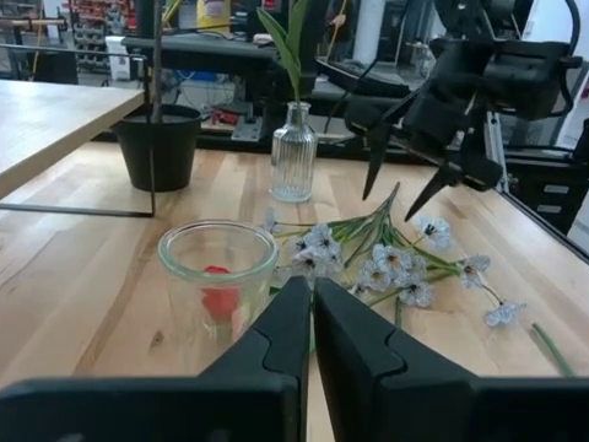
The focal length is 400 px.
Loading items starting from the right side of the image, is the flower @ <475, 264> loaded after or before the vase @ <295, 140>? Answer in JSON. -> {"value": "before"}
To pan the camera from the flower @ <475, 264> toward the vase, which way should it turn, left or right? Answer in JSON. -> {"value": "left"}
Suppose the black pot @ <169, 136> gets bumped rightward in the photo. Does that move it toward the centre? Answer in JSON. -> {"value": "yes"}
